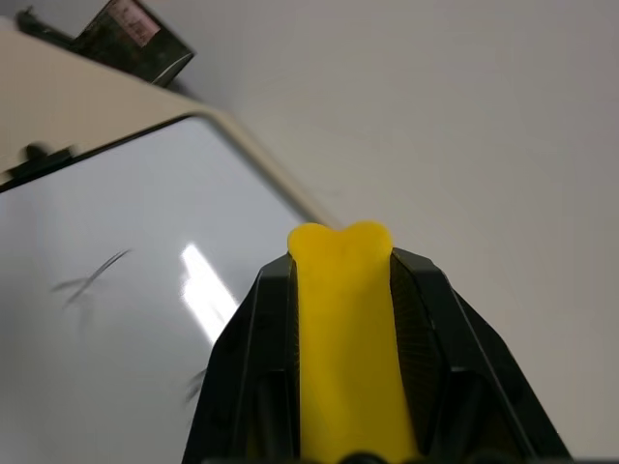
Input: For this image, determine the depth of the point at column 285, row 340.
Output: Around 6.3 centimetres
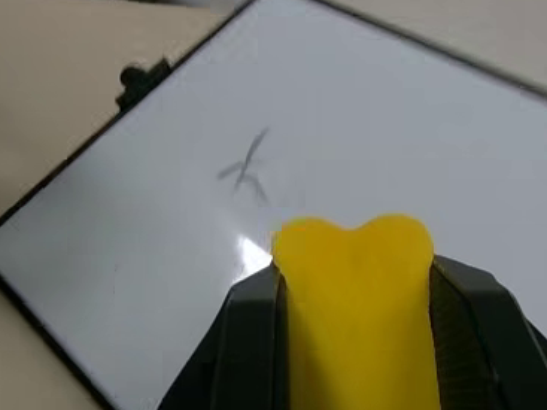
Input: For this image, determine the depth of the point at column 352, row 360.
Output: Around 9.1 centimetres
